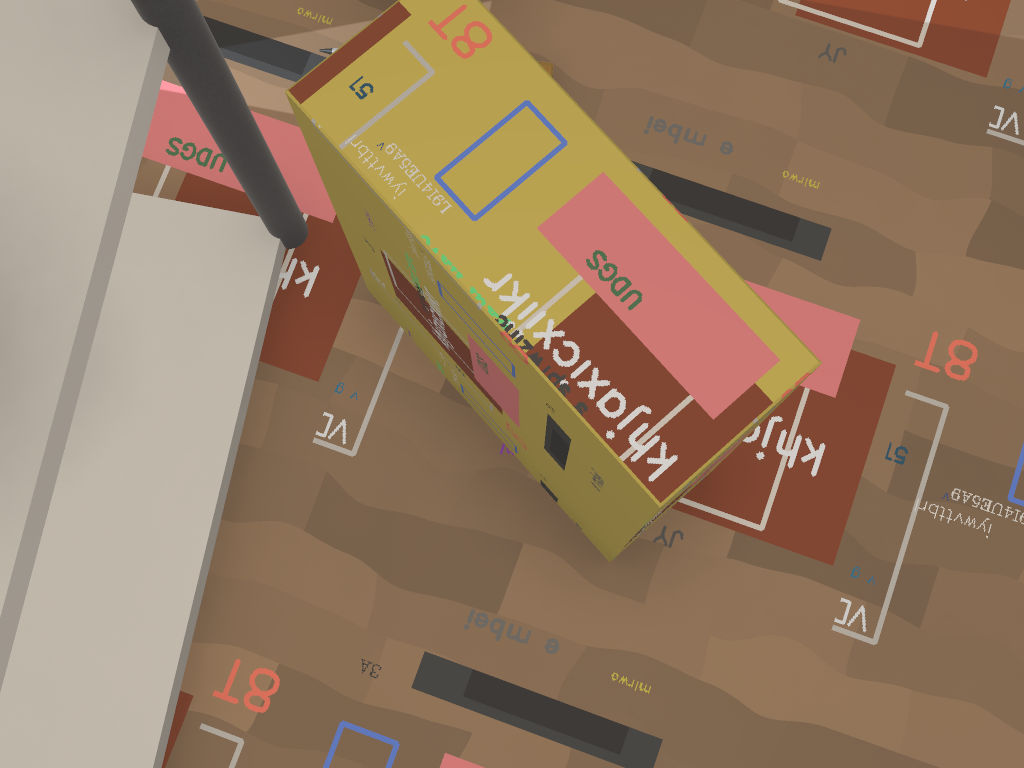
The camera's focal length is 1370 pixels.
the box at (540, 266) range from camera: 37.5 cm
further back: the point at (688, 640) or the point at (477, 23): the point at (688, 640)
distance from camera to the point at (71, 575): 56.0 cm
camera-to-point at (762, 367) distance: 36.9 cm
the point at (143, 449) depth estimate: 57.0 cm
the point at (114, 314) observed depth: 58.1 cm
